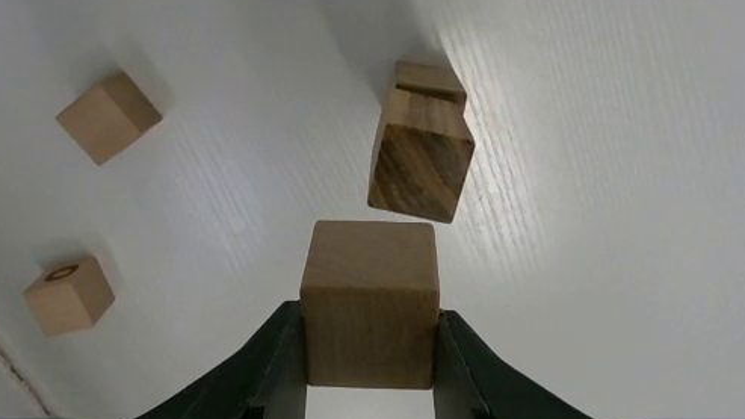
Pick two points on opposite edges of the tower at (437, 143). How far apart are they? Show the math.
Physical span ≈ 3.1 cm
Endpoints: (378, 130), (473, 151)
Span in the image = √((473 − 378)² + (151 − 130)²) = 97 px
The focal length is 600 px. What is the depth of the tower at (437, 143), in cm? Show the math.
Depth = focal length × physical span ÷ span in the image = 600 × 3.1 ÷ 97 = 19.2 cm
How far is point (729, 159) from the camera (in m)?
0.312
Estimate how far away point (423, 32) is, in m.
0.287
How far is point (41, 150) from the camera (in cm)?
31.3
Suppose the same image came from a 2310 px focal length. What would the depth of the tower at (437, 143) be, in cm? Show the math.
Depth = focal length × physical span ÷ span in the image = 2310 × 3.1 ÷ 97 = 73.8 cm
